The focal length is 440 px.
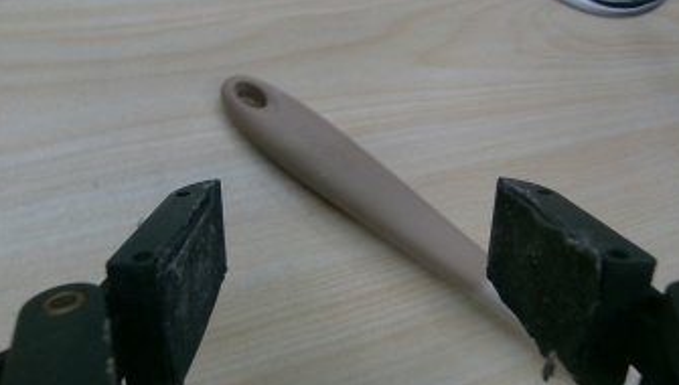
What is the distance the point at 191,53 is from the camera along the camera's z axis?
171mm

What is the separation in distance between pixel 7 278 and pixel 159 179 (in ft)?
0.179

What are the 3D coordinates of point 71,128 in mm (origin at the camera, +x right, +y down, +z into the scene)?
(-94, -22, 150)

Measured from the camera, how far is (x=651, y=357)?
0.228 ft

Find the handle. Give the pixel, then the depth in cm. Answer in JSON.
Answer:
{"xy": [341, 161], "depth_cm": 16.7}

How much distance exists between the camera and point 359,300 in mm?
166

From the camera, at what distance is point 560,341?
0.080 m

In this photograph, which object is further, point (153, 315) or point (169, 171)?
point (169, 171)

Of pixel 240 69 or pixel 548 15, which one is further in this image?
pixel 548 15

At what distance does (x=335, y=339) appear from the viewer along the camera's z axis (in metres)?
0.160

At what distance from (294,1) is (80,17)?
0.285ft

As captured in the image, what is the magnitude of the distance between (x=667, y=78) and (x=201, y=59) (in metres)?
0.255

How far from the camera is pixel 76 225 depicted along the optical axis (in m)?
0.143

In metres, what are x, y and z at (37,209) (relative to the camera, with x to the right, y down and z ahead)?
(-0.099, 0.006, 0.141)

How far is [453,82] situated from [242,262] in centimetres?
12.7

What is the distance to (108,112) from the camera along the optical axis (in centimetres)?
15.5

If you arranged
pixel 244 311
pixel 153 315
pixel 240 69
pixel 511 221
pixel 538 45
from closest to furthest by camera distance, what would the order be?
pixel 153 315 → pixel 511 221 → pixel 244 311 → pixel 240 69 → pixel 538 45

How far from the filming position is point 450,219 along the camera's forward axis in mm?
187
